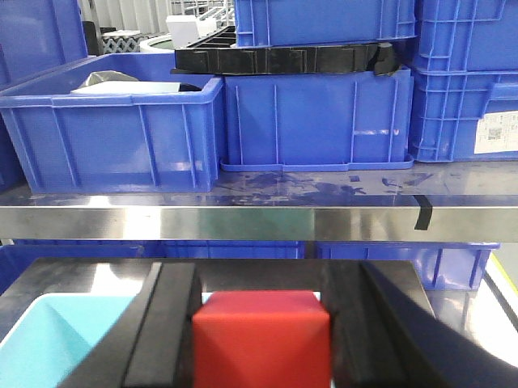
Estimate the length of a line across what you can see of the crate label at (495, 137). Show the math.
Actual span ~ 7.2 cm
Edges: (494, 113), (497, 152)
Span in pixels = sqrt((497 - 494)**2 + (152 - 113)**2) = 39 px
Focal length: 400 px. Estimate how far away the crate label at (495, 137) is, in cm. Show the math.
Depth = focal length * actual span / span in pixels = 400 * 7.2 / 39 = 73.8 cm
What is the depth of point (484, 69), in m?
0.646
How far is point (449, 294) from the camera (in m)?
1.082
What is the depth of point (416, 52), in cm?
69.2
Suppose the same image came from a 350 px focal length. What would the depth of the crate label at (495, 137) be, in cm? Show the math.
Depth = focal length * actual span / span in pixels = 350 * 7.2 / 39 = 64.6 cm
